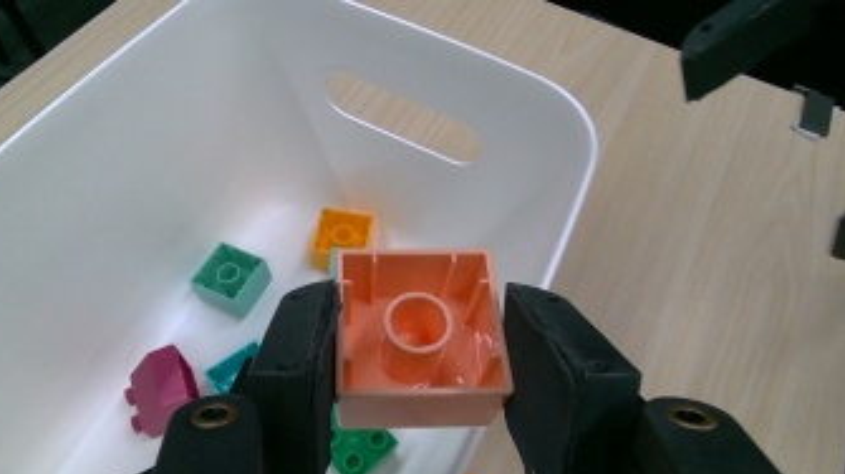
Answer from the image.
Operator: With an aperture of 10 mm, is the gripper wide enough for the green block at 233,278? Return a boolean.
Robot: false
Operator: How must the green block at 233,278 translate in the camera frame (left/right, up/down, forward/back) to arrive where the white bin at 195,152 is? Measure in millimeters.
Robot: left 8 mm, up 61 mm, back 43 mm
